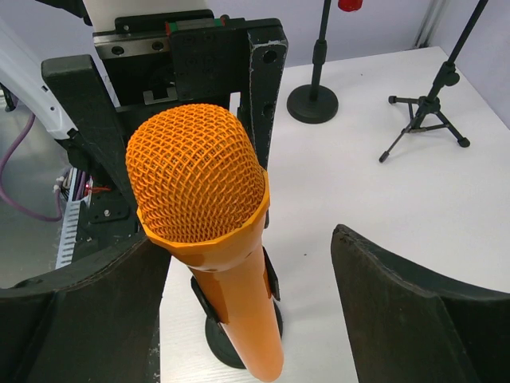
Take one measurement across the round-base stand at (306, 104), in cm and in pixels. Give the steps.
Actual span ≈ 10.8 cm
Edge pixels: (287, 104), (338, 104)
Span in the image = 338 - 287 = 51 px
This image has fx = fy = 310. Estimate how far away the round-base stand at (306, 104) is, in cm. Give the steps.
Depth = focal length · actual span / span in the image = 310 · 10.8 / 51 = 65.6 cm
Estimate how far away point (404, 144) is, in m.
0.608
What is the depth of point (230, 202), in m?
0.100
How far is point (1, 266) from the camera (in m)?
0.508
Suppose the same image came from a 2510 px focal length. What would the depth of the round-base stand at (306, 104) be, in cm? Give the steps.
Depth = focal length · actual span / span in the image = 2510 · 10.8 / 51 = 531.5 cm
